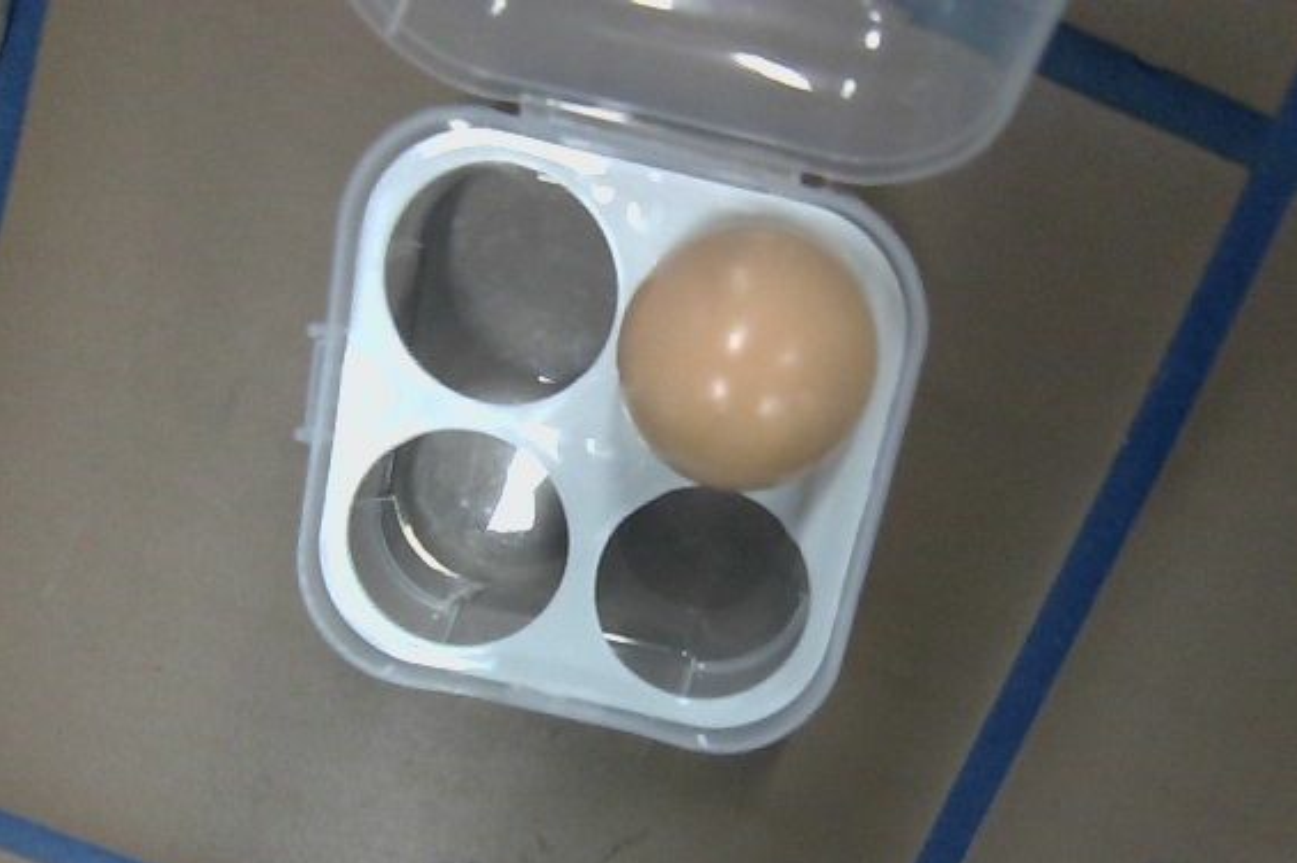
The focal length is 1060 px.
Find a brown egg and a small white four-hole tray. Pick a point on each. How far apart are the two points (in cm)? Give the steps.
Brown egg: at (747, 350), depth ≈ 15.7 cm
Small white four-hole tray: at (338, 460), depth ≈ 19.4 cm
Offset in the image plane ≈ 7.4 cm
Depth offset = 19.4 - 15.7 = 3.7 cm
Straight-line distance = sqrt(offset in the image plane^2 + depth offset^2) = sqrt(7.4^2 + 3.7^2) = 8.3 cm
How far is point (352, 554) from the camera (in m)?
0.201
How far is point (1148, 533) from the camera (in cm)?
22.6
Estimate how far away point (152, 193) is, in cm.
21.3
